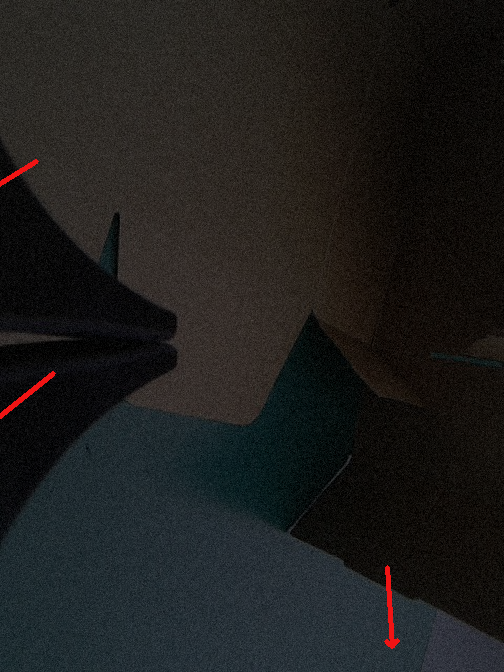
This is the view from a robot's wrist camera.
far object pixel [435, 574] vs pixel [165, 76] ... pixel [435, 574]
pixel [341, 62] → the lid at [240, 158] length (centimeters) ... 13.8
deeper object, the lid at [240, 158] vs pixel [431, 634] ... pixel [431, 634]
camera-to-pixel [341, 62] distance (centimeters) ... 41.0
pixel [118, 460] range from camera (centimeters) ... 30.1
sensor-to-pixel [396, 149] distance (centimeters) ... 48.1
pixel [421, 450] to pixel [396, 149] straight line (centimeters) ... 27.1
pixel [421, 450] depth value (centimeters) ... 42.6
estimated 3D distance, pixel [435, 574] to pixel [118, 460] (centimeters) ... 21.8
